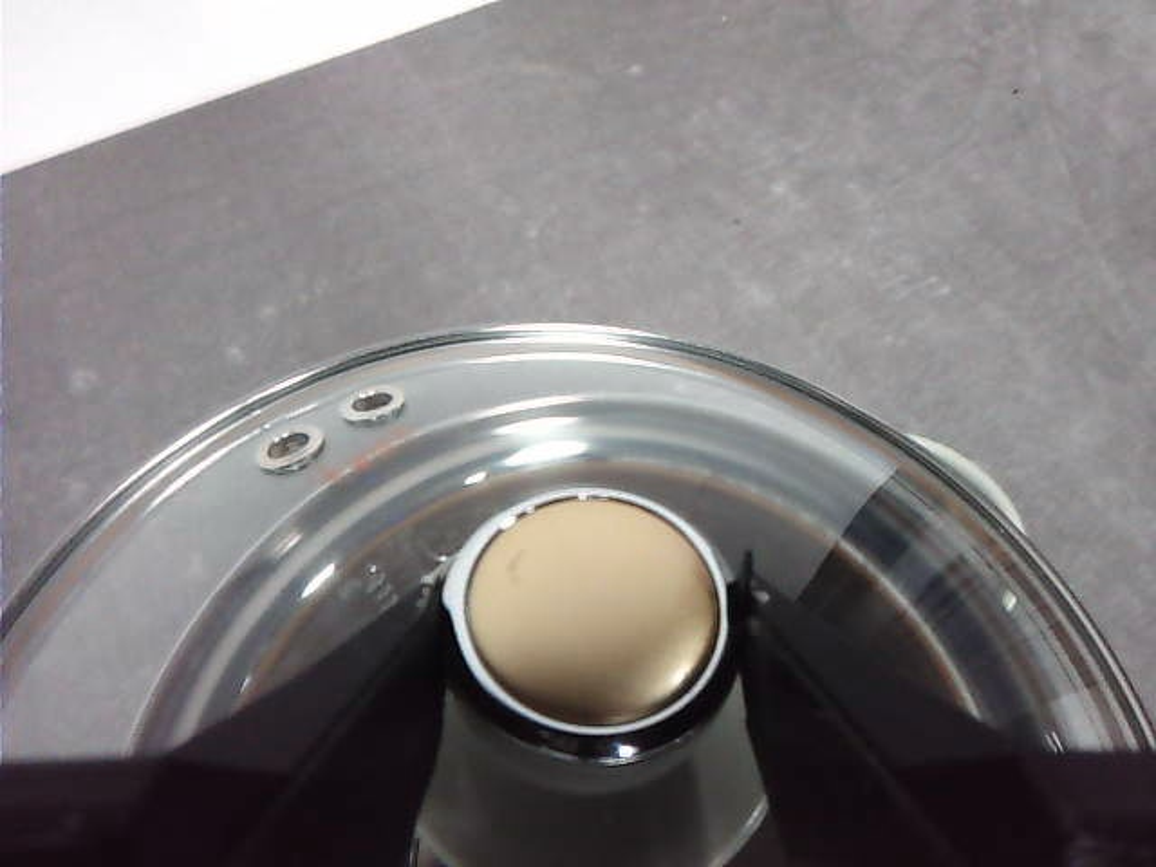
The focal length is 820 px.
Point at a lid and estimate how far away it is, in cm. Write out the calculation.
Location: (311, 504)
Edges: (70, 539), (1029, 545)
Apparent size = √((1029 - 70)² + (545 - 539)²) = 959 px
Physical size ≈ 19.1 cm
Depth = focal length · physical size / apparent size = 820 · 19.1 / 959 = 16.3 cm
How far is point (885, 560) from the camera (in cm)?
16.8
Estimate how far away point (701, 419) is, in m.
0.18
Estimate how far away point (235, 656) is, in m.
0.16
